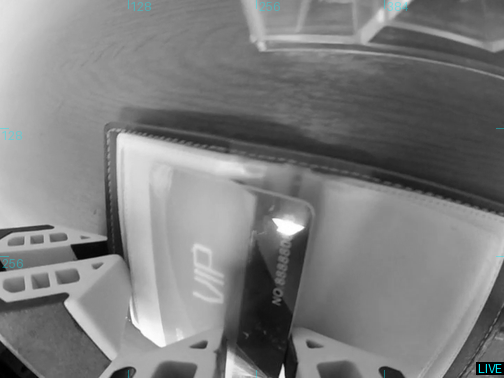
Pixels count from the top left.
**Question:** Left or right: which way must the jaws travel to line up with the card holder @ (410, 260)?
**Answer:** right

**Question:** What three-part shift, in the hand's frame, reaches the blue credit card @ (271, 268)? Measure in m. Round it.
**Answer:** 0.00 meters left, 0.03 meters up, 0.00 meters forward

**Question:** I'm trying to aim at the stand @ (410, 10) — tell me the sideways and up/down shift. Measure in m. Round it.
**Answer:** 0.04 meters right, 0.10 meters up

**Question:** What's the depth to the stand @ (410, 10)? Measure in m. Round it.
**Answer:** ~0.06 meters

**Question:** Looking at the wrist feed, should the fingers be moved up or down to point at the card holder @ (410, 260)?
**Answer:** up

